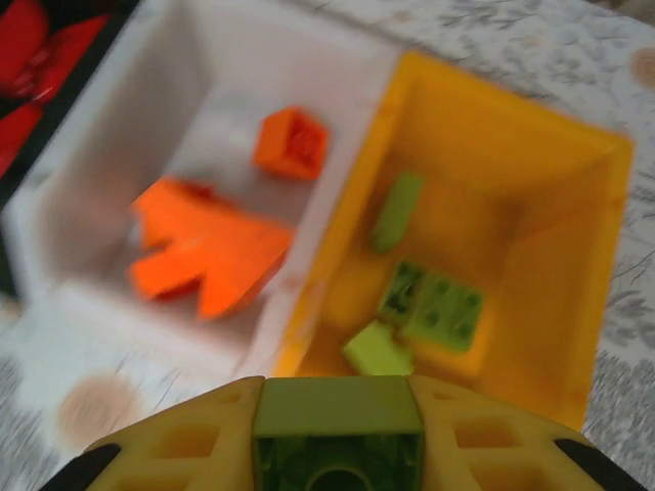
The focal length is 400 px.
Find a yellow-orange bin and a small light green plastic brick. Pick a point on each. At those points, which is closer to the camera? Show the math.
Yellow-orange bin: pixel (517, 215), depth ≈ 25.4 cm
Small light green plastic brick: pixel (390, 229), depth ≈ 21.2 cm
Compare the depths: 21.2 < 25.4
Closer to the camera: small light green plastic brick
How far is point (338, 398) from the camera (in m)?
0.077
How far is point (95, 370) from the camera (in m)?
0.216
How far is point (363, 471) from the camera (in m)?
0.072
